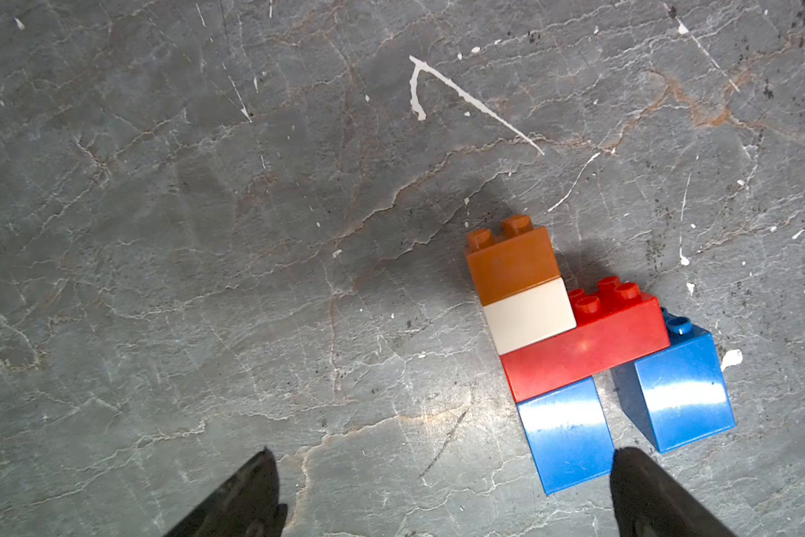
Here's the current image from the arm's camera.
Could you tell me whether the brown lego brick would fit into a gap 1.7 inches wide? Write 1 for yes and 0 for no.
1
